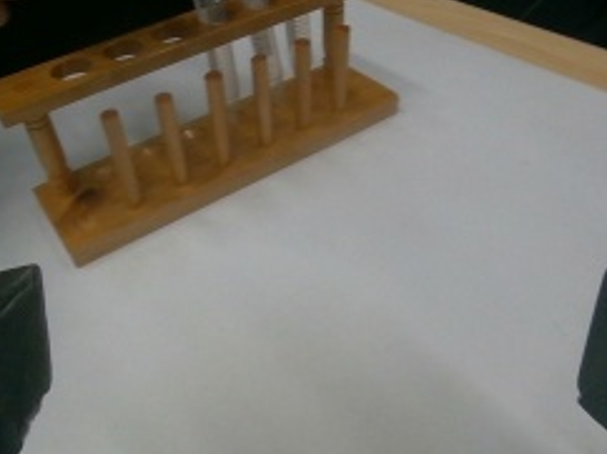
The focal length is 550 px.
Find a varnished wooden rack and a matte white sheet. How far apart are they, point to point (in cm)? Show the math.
Varnished wooden rack: at (109, 199), depth ≈ 31.9 cm
Matte white sheet: at (319, 349), depth ≈ 25.4 cm
Difference across the image ≈ 13.9 cm
Depth difference = 31.9 - 25.4 = 6.5 cm
Straight-line distance = √(difference across the image² + depth difference²) = √(13.9² + 6.5²) = 15.3 cm
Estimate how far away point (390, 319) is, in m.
0.263
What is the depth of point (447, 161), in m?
0.341
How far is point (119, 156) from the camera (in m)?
0.288
